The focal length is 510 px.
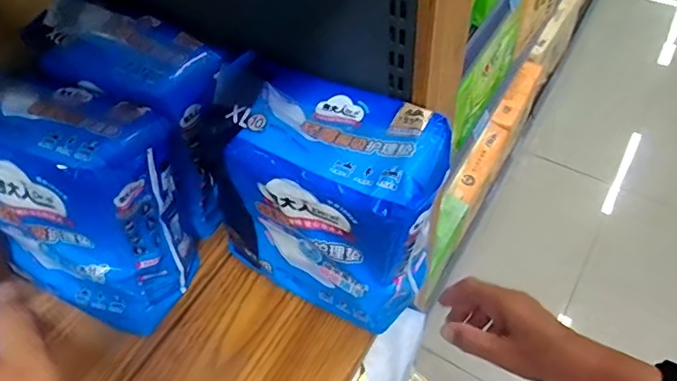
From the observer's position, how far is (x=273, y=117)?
17.07 inches

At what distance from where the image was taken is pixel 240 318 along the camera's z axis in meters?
0.590

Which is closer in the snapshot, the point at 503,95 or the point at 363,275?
the point at 363,275

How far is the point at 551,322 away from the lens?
477 mm

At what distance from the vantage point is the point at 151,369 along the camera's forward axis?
0.556m

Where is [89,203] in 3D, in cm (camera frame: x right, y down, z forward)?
(-22.5, 1.2, 46.0)

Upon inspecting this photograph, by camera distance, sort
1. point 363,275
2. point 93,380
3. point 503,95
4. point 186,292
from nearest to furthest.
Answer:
point 363,275 < point 93,380 < point 186,292 < point 503,95

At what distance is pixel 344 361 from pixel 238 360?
11.5cm

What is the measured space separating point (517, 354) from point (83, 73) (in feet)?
1.642

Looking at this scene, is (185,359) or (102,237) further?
(185,359)

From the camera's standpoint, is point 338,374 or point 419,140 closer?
point 419,140

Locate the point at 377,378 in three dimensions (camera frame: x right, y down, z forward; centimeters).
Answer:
(4.8, 23.6, 65.2)

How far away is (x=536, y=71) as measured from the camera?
1608 millimetres

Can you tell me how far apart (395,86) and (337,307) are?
0.243 m

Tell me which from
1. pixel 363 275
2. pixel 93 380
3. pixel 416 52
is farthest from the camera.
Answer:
pixel 93 380

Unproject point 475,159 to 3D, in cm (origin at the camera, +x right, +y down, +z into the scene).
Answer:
(35.5, -8.1, 134.6)

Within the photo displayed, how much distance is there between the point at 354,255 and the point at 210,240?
26.0 centimetres

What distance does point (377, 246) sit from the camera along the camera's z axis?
0.445 m

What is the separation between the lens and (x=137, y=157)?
452 millimetres

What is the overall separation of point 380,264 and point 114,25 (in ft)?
1.180

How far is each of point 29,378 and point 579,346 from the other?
426mm

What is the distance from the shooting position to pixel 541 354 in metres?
0.466

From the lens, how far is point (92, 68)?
511mm
